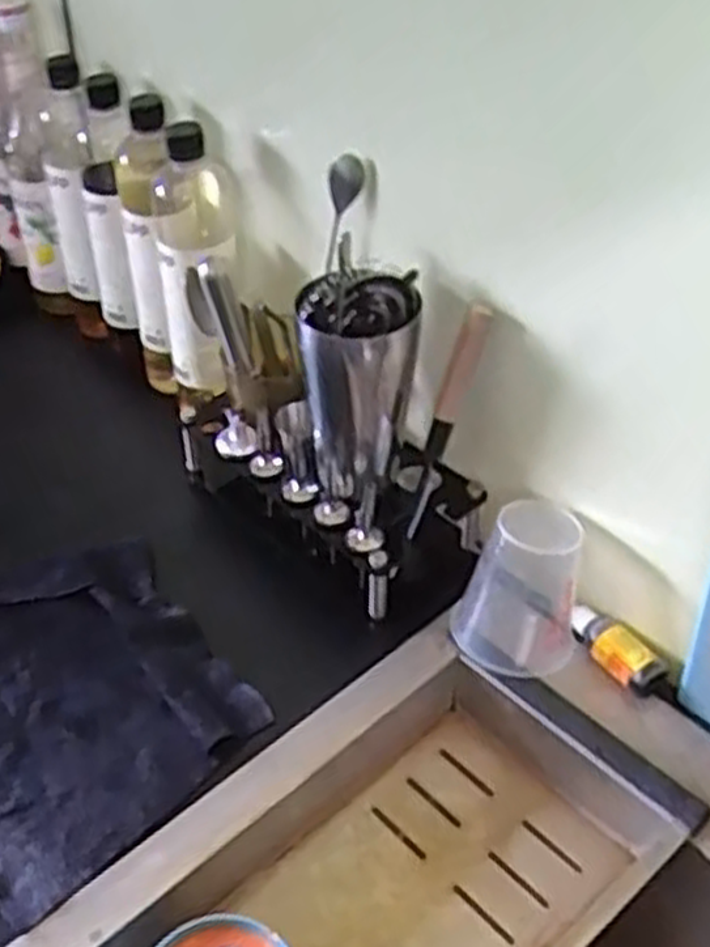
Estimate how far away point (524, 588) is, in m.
0.665
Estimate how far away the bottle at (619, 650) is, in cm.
70.4
